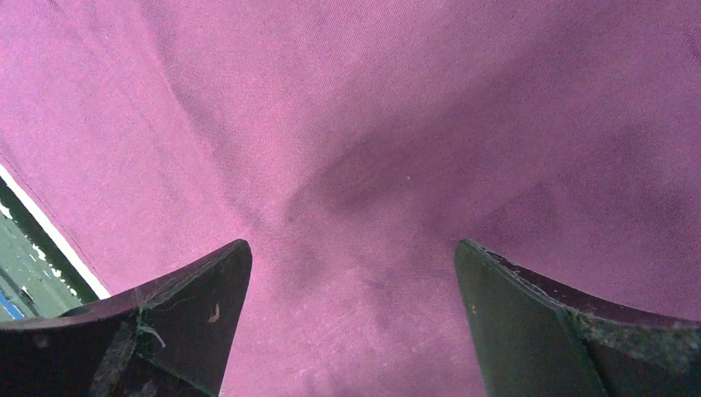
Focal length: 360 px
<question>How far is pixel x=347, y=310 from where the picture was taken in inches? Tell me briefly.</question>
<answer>About 7.1 inches.</answer>
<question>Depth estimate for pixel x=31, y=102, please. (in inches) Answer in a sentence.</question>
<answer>I'd estimate 7.7 inches.</answer>
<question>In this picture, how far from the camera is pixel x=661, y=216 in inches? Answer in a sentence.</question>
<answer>Pixel x=661, y=216 sits about 5.2 inches away.</answer>
